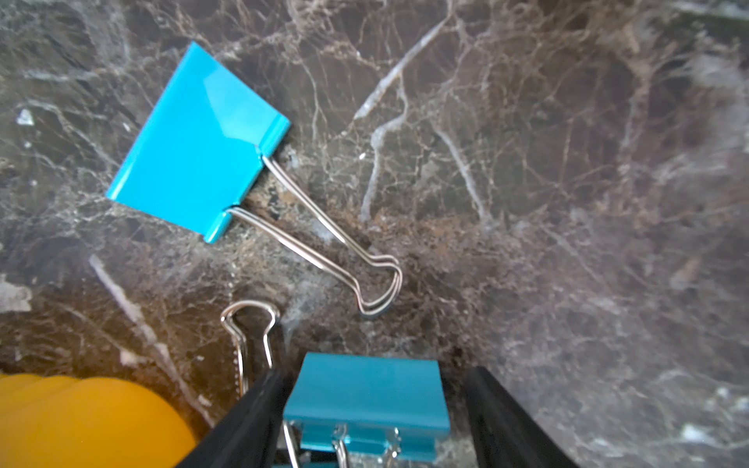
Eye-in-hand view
Q1. how much left or right till im lined up with the teal binder clip seen at (212, 133)
(in mm)
A1. 52 mm to the left

Q2. Looking through the gripper camera, what's the vertical distance between the gripper's aim line and the teal binder clip seen at (212, 133)? (in mm)
A2. 77 mm up

Q3. Estimate how much forward motion is left before the fingertips come level with the teal binder clip seen at (212, 133). (in mm)
A3. 25 mm

